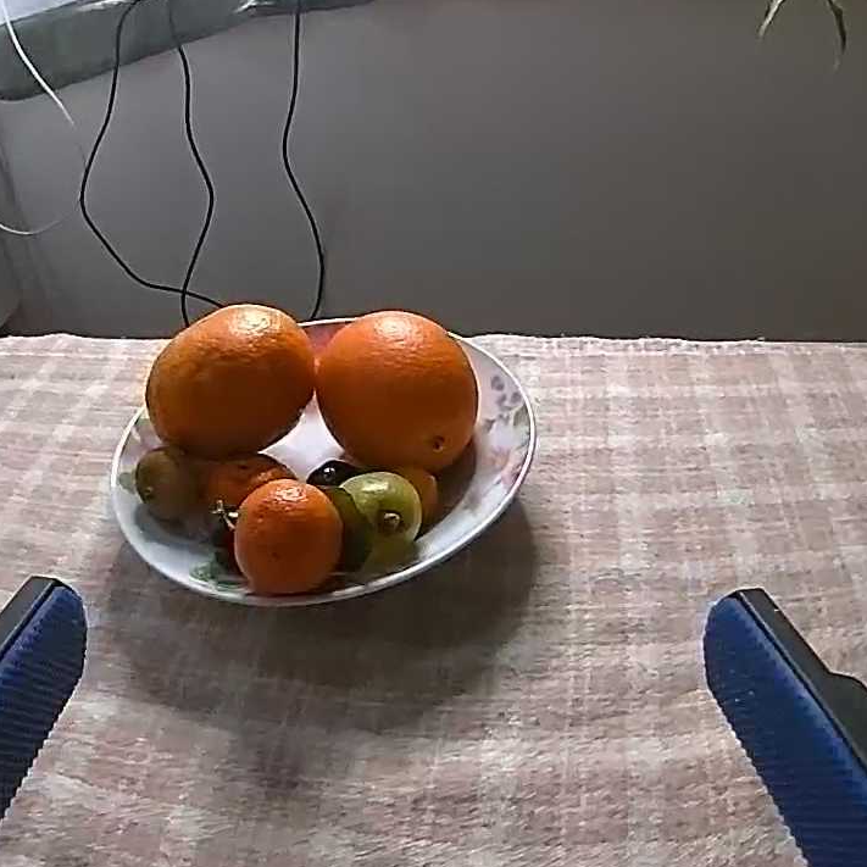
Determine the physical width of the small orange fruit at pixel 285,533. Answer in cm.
3.4 centimetres
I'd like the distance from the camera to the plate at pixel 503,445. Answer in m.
0.301 metres
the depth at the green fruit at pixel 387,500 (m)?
0.250 metres
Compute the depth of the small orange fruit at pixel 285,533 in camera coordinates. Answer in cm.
22.8 centimetres
